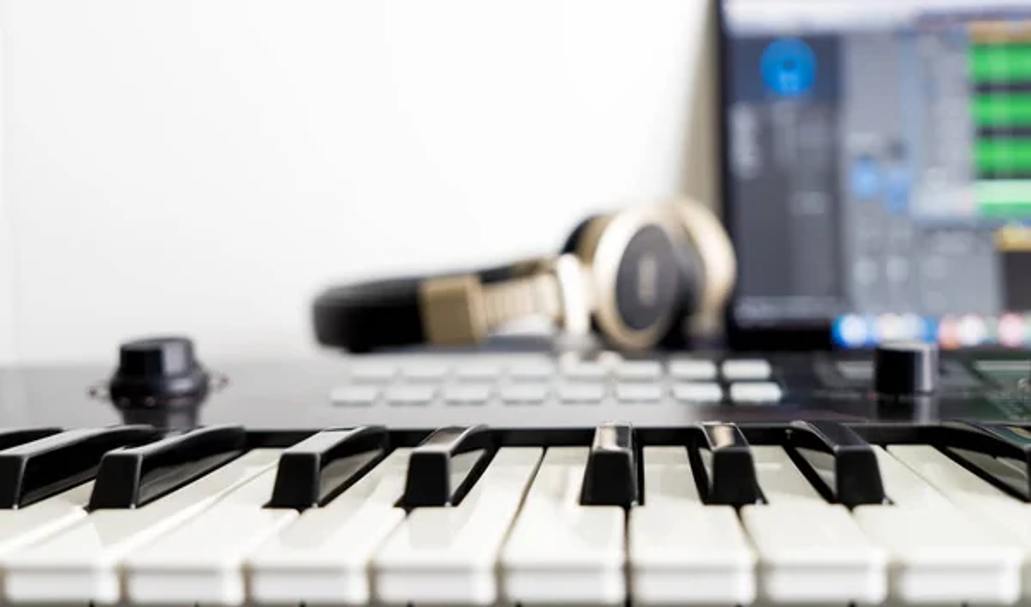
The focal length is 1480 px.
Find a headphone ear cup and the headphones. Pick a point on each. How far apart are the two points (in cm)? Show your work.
Headphone ear cup: at (700, 267), depth: about 65.7 cm
Headphones: at (561, 289), depth: about 61.3 cm
Difference in the image plane: about 6.4 cm
Depth difference = 65.7 - 61.3 = 4.4 cm
Total distance = sqrt(difference in the image plane^2 + depth difference^2) = sqrt(6.4^2 + 4.4^2) = 7.8 cm
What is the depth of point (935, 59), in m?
0.688
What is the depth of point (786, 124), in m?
0.701
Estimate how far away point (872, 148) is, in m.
0.692
